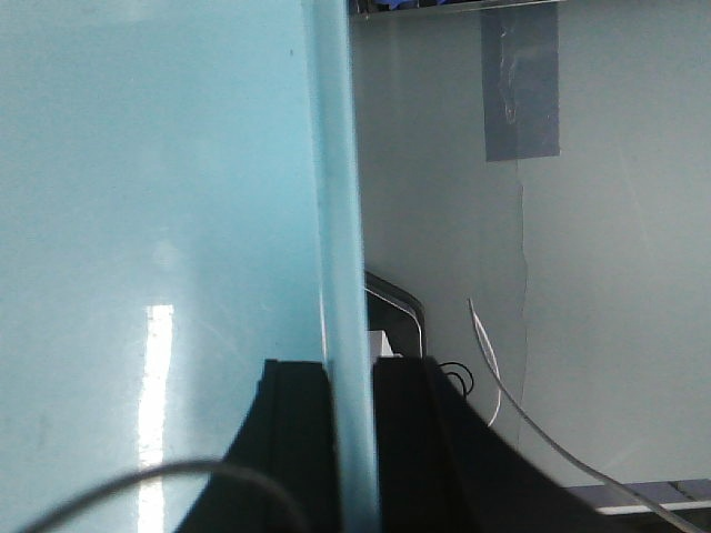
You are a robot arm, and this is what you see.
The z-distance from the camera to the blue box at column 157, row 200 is 16.0 cm.
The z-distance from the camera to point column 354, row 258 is 11.9 cm.
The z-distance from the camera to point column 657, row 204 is 100.3 cm.
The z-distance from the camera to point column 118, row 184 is 15.9 cm.
